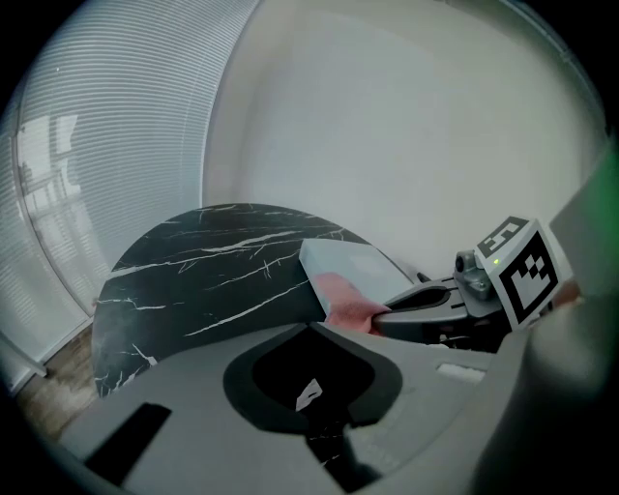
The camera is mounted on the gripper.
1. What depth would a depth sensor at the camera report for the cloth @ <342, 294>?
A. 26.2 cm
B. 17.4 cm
B
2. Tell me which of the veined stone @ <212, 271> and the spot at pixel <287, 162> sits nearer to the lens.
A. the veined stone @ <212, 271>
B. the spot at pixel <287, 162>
A
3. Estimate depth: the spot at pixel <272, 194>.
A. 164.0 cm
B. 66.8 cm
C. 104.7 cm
C
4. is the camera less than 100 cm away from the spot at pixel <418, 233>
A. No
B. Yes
B
